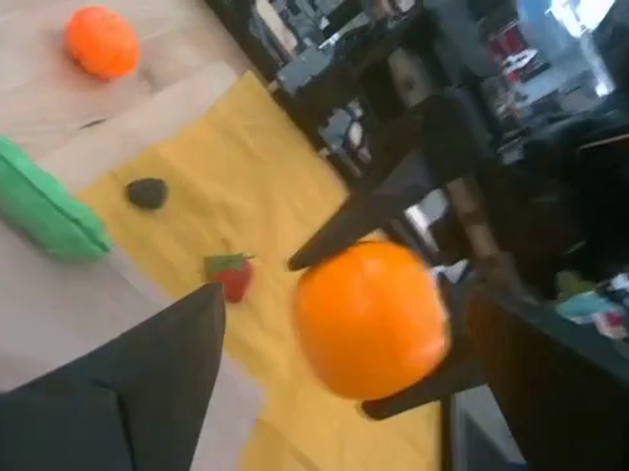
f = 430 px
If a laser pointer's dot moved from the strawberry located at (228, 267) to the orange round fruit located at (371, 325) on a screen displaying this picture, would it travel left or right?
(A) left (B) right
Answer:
B
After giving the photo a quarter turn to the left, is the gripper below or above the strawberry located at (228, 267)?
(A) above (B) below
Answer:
A
